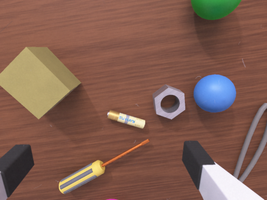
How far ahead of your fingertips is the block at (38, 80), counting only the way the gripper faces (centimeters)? 5
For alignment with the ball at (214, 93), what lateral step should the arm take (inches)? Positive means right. 4
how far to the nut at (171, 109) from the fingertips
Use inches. 4
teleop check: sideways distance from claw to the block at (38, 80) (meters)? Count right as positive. -0.07
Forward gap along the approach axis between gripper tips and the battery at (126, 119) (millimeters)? 79
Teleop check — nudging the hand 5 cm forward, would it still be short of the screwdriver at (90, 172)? Yes.
